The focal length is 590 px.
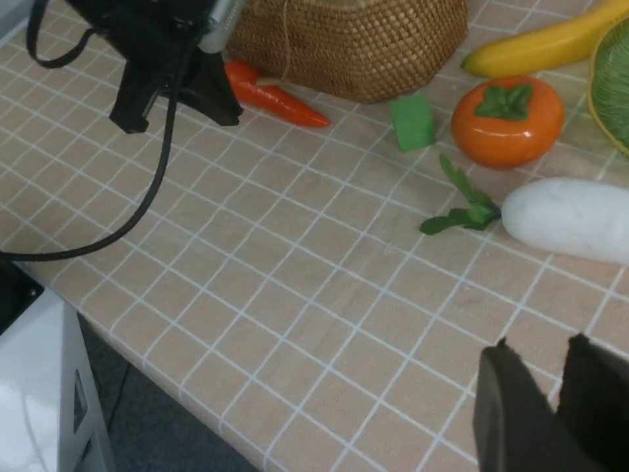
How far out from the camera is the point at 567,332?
430 mm

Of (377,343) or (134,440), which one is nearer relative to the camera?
(377,343)

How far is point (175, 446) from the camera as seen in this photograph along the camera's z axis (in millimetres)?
1375

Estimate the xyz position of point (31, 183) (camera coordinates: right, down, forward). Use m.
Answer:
(-0.321, -0.059, 0.674)

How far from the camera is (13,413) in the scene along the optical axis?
1.754 ft

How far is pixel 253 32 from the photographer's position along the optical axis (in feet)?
2.039

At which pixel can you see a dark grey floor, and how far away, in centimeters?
(151, 406), 144.8 centimeters

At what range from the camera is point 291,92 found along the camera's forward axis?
648 millimetres

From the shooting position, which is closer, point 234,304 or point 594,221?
point 594,221

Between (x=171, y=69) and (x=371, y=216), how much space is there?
21.1 cm

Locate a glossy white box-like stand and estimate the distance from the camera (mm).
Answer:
(33, 380), 546 mm

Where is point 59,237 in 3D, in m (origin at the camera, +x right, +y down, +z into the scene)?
(-0.264, 0.002, 0.614)

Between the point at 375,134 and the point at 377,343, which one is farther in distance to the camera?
the point at 375,134

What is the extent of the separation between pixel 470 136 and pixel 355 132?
0.132 meters

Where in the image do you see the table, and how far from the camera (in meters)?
[282,295], 0.507 meters

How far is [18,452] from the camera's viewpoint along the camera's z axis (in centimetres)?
52.2

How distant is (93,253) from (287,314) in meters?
0.224

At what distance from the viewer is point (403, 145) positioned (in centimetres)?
55.8

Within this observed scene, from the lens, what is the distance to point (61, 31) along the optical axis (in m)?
0.851

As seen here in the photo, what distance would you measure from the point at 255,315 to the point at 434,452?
0.596ft
